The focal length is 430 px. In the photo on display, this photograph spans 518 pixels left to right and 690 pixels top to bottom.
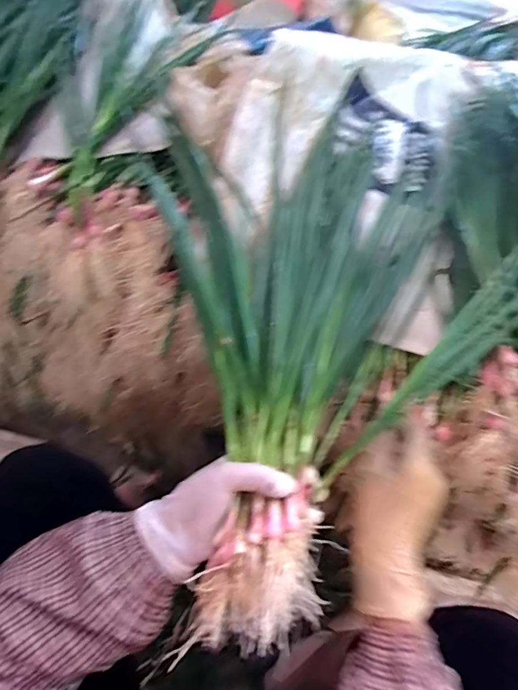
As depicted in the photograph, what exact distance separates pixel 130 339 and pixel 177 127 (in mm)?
247

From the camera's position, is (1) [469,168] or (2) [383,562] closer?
(2) [383,562]

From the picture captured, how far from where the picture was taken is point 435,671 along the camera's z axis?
335mm

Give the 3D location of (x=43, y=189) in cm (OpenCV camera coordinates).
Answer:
(-24.1, -17.5, 48.9)

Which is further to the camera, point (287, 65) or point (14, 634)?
point (287, 65)

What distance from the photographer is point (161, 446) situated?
687mm

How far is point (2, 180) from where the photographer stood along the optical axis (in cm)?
52.3

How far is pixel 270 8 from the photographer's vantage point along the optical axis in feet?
2.710

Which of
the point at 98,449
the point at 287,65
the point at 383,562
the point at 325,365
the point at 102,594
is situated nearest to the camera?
the point at 102,594

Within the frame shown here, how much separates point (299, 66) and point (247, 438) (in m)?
0.445

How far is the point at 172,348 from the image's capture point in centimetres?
49.8

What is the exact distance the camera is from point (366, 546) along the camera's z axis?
0.378 m

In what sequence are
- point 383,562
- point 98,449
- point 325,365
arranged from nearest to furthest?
point 383,562 → point 325,365 → point 98,449

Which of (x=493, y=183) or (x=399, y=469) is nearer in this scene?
(x=399, y=469)

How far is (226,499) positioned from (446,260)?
1.336 ft

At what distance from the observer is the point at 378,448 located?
40.4 centimetres

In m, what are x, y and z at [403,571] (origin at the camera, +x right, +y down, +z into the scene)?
(0.123, 0.191, 0.367)

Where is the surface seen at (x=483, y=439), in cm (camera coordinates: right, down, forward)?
(23.1, 9.7, 43.9)

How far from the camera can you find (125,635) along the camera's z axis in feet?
1.118

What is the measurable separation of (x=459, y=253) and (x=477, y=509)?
30.1 cm

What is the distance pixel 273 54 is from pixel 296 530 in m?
0.510

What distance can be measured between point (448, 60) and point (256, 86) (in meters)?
0.381

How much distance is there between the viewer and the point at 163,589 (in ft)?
1.169
